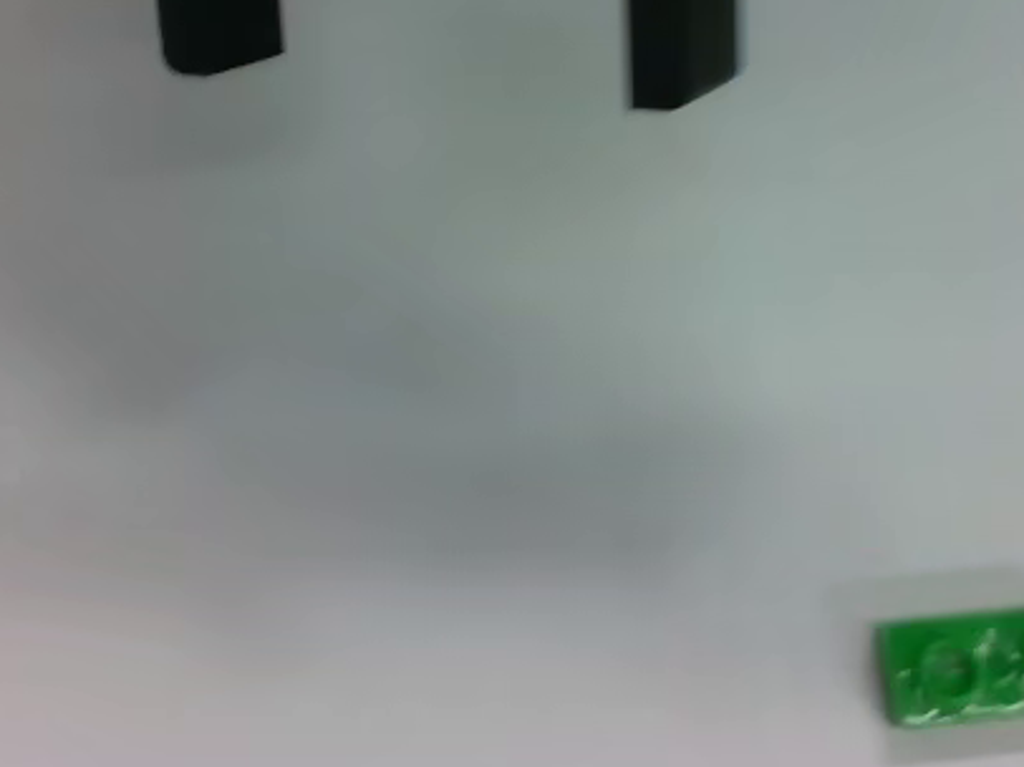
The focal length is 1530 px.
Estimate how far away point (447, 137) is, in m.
0.270
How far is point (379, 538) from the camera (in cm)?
25.2
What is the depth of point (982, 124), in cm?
26.4
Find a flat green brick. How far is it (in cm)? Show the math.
Location: (992, 672)
Endpoints: (986, 609), (998, 719)
Apparent size = √((998 − 986)² + (719 − 609)²) = 111 px
True size ≈ 1.6 cm
Distance from the camera = focal length × true size / apparent size = 1530 × 1.6 / 111 = 22.1 cm
